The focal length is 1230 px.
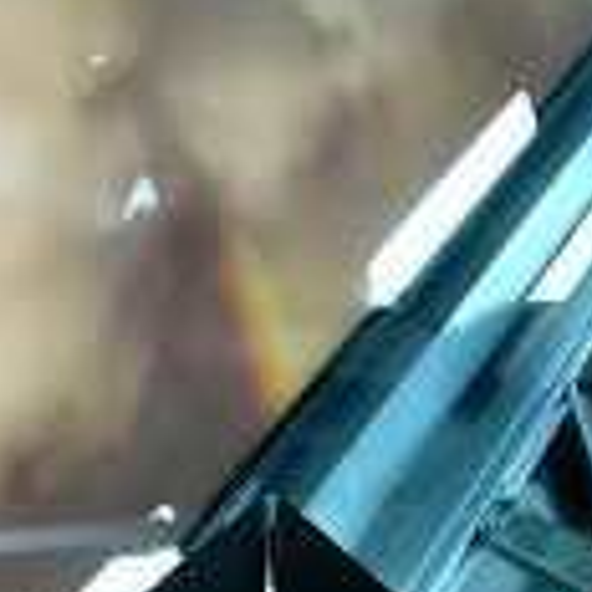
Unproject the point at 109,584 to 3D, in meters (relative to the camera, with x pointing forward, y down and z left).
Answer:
(0.503, 0.120, 0.077)

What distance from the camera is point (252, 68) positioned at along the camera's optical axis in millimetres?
545

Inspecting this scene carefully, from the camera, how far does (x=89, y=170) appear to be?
47.5 centimetres

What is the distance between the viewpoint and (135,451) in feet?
1.665

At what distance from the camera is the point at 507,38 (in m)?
0.717

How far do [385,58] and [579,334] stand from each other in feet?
0.820

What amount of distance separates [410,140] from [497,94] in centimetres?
9.4

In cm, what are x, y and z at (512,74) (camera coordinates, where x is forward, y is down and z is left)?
(72.9, -13.0, -12.7)

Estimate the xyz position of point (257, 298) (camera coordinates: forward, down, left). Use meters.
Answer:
(0.562, 0.001, 0.018)

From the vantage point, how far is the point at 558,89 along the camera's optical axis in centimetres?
78.5

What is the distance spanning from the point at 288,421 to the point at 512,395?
0.199 meters

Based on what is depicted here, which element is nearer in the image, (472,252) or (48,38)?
(48,38)

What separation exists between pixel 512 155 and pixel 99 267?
1.114ft

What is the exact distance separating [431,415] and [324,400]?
0.248ft

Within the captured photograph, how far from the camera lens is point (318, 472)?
60.1 centimetres

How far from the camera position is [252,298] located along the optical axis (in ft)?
1.835

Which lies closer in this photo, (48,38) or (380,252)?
(48,38)

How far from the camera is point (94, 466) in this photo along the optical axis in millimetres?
489

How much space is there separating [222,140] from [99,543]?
17.9 centimetres

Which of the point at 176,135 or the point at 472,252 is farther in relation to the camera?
the point at 472,252

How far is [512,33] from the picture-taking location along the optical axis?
722 millimetres
